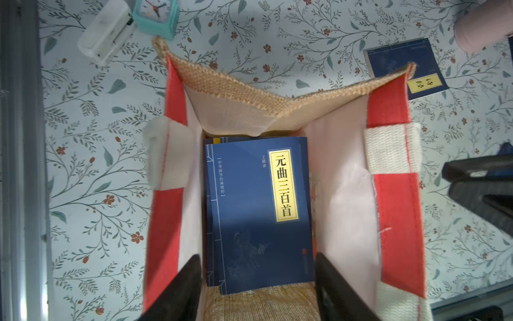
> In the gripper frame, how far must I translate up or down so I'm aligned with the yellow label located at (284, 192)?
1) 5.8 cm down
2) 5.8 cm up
1) 5.8 cm down
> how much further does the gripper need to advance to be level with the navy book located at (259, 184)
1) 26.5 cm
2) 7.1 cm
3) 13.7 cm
3) 13.7 cm
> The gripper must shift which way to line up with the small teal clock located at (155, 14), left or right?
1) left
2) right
1) left
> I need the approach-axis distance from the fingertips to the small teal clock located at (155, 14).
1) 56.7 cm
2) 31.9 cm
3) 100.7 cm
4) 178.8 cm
2) 31.9 cm
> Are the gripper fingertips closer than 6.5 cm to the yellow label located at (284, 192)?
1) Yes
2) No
2) No
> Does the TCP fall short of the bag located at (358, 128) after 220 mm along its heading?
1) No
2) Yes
1) No
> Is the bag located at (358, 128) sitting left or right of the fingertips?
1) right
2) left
1) right
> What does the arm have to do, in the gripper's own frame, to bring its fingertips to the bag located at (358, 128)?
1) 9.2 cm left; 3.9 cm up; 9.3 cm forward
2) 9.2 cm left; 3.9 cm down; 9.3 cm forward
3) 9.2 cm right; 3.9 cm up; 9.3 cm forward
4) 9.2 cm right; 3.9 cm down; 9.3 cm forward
3) 9.2 cm right; 3.9 cm up; 9.3 cm forward
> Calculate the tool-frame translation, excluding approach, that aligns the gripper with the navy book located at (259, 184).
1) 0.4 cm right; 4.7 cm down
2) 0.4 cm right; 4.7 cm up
1) 0.4 cm right; 4.7 cm down
